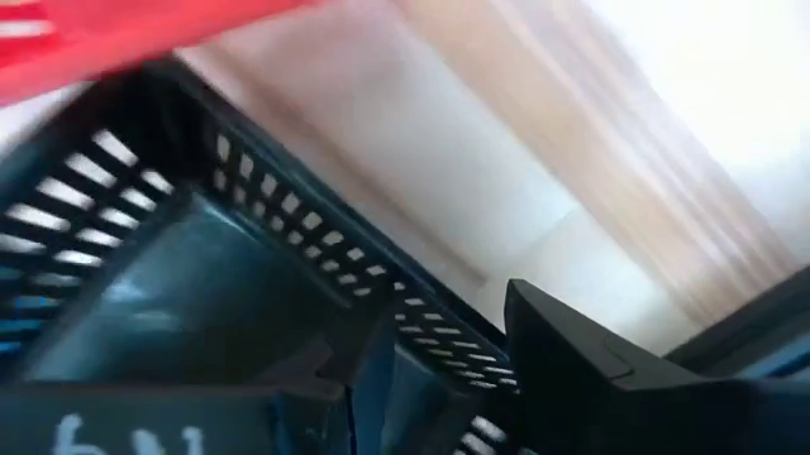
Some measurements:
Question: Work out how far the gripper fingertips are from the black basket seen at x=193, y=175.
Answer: 96 mm

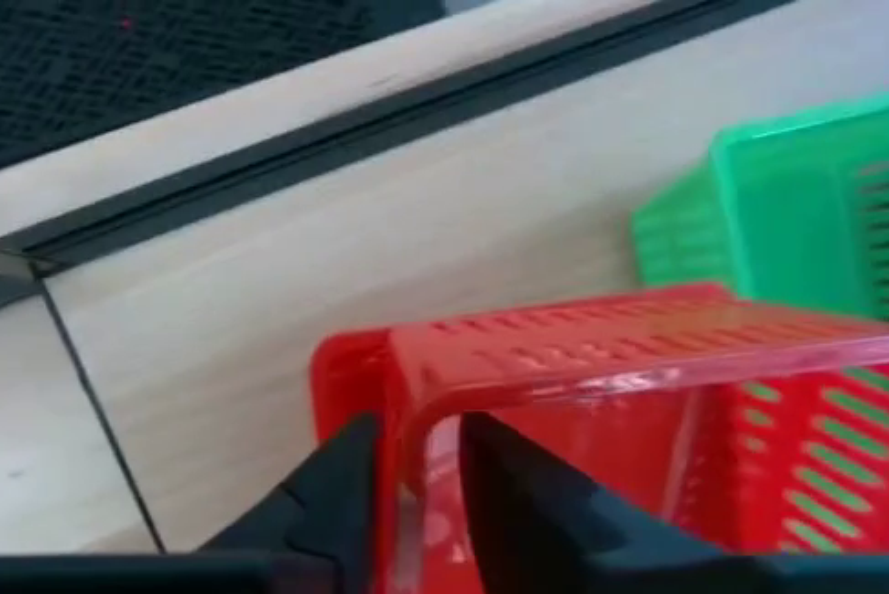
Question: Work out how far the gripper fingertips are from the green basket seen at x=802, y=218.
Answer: 202 mm

